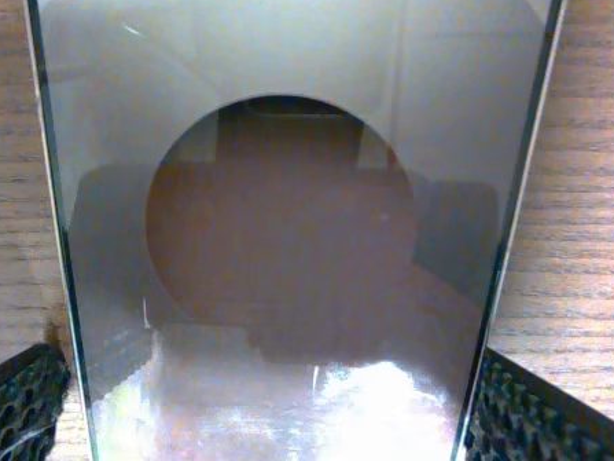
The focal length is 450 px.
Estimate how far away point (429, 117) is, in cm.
7.8
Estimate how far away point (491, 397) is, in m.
0.087
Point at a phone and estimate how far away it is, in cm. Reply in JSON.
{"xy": [291, 108], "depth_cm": 7.7}
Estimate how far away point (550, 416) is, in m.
0.069
